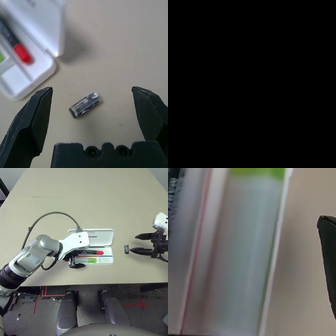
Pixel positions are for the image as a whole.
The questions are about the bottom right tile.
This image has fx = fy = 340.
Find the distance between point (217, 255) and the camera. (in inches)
6 inches
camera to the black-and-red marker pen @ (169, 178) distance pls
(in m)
0.15 metres
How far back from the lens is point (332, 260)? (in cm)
12 centimetres
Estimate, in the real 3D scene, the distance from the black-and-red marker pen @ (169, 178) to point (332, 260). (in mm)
82 millimetres
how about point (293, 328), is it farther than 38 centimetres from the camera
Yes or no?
no
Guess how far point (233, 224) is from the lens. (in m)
0.16 metres
